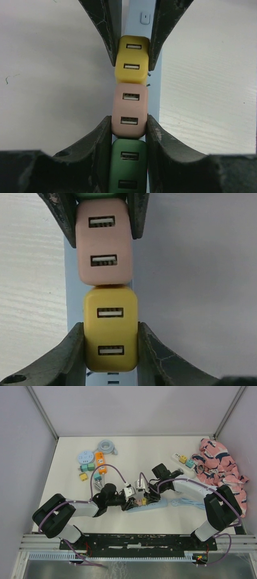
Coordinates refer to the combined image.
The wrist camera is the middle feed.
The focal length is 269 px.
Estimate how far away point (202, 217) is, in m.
0.192
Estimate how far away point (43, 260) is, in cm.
20.6
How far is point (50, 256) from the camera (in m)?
0.205
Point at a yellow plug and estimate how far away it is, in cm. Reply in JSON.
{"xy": [111, 331], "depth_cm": 12.5}
